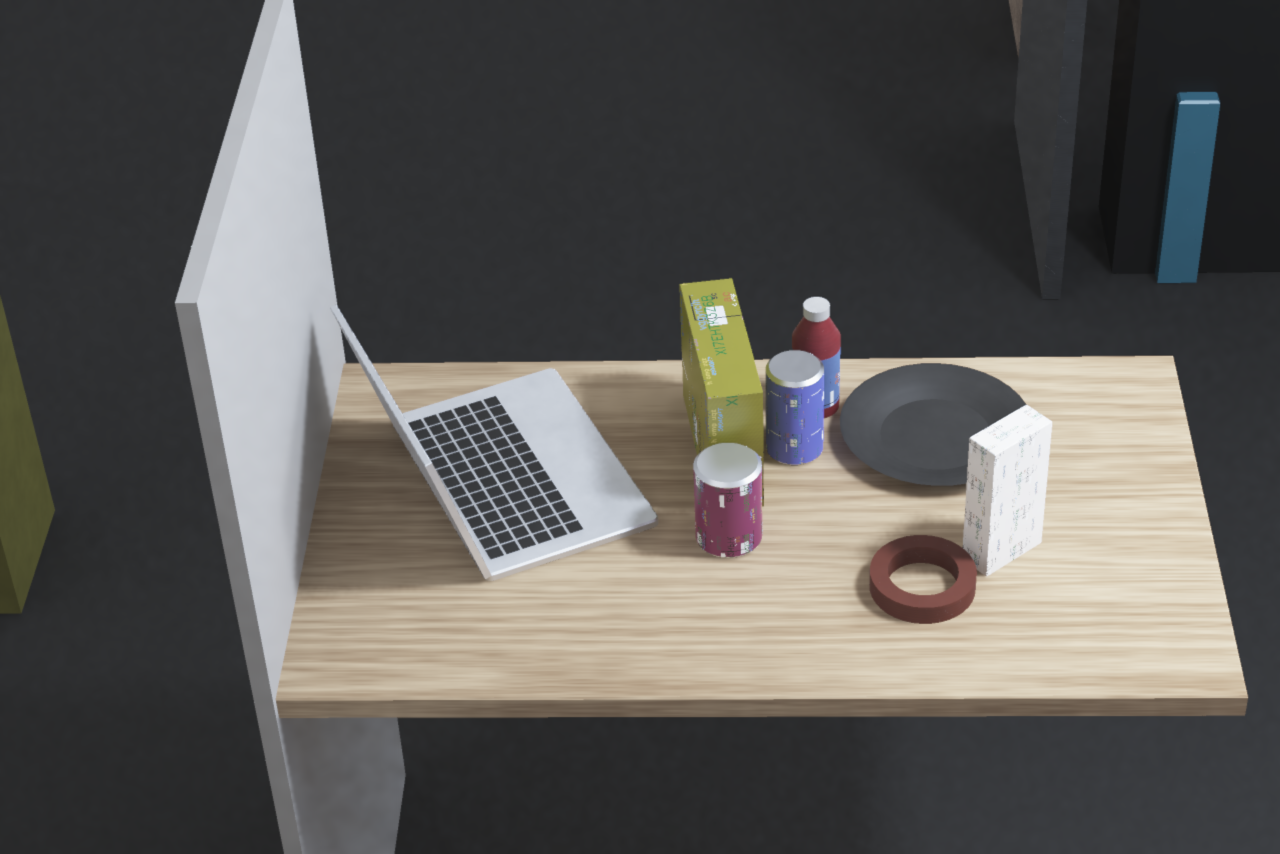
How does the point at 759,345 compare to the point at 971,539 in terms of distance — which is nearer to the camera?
the point at 971,539

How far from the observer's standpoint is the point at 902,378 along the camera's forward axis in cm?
288.7

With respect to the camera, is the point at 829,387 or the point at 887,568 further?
the point at 829,387

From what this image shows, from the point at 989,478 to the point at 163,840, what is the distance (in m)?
1.419

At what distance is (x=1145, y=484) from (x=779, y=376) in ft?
1.415

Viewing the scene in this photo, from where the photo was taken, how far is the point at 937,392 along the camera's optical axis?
113.31 inches

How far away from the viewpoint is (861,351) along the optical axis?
4173 millimetres

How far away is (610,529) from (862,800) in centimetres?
86.9

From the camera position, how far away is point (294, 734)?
8.673ft

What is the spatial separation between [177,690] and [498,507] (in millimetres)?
1058

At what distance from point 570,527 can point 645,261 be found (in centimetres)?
174.0

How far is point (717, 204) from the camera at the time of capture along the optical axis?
14.860 feet

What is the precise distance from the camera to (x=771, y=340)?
165.61 inches

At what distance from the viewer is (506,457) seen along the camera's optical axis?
280.7 cm

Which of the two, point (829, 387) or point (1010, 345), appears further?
point (1010, 345)

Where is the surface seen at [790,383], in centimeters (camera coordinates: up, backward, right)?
(4.8, -272.0, 16.8)

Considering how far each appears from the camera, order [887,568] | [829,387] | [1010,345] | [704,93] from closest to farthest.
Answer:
[887,568], [829,387], [1010,345], [704,93]

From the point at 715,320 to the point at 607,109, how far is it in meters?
2.122

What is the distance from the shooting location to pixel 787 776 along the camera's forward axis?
3435 mm

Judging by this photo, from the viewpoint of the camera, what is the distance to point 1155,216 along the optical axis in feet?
13.884

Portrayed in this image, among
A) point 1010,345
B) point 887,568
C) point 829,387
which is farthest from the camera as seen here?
point 1010,345

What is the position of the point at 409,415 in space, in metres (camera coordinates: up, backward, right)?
(0.014, -2.874, -0.271)

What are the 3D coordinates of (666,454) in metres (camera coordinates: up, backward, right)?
(-0.032, -2.821, 0.031)
